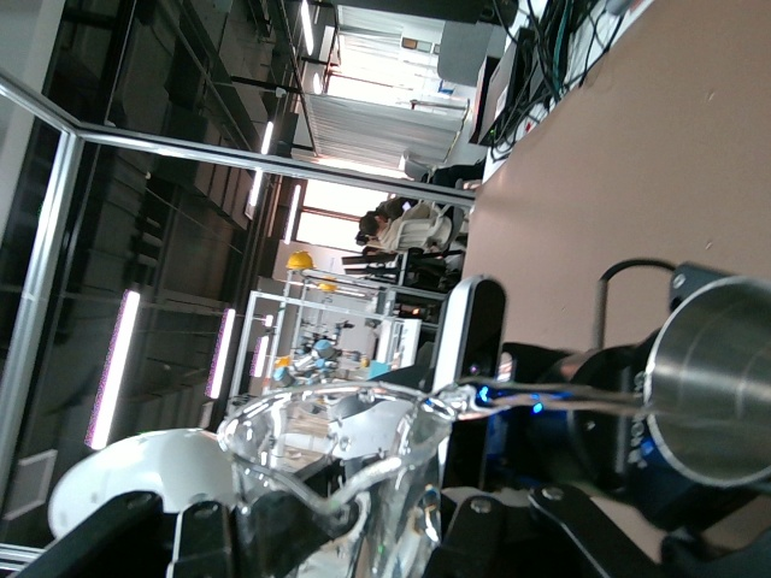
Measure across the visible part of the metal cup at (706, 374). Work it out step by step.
Physical size: about 6.7 cm
Opposite edges: (706, 284), (706, 485)
Size in the image = 485 - 284 = 201 px
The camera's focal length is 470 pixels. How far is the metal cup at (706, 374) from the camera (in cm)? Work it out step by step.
Distance from the camera = focal length * physical size / size in the image = 470 * 6.7 / 201 = 15.7 cm
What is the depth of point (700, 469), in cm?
15.0
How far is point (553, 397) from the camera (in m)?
0.18
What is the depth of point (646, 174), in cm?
48.5
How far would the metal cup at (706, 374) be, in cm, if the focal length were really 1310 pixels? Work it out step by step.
Distance from the camera = focal length * physical size / size in the image = 1310 * 6.7 / 201 = 43.7 cm
